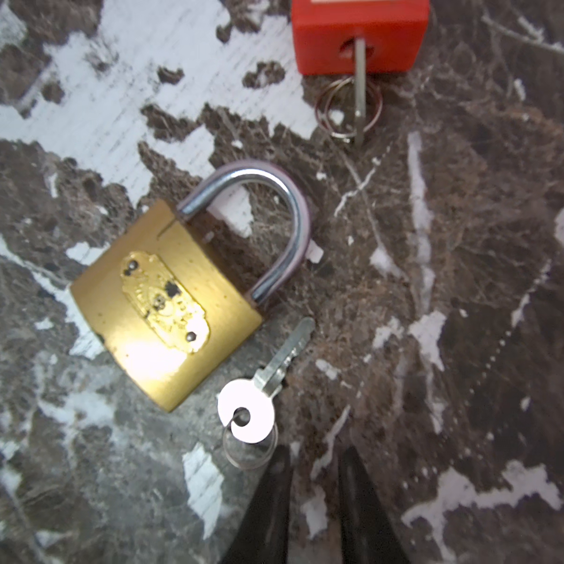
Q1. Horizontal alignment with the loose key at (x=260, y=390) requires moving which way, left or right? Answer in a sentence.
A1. I'd say left.

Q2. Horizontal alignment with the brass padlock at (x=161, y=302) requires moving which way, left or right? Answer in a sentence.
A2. I'd say left.

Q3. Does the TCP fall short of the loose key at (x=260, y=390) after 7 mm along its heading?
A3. yes

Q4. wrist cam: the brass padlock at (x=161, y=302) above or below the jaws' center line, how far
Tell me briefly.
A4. About 42 mm up.

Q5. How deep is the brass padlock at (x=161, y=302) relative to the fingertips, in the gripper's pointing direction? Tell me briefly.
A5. 17 mm along the approach axis.

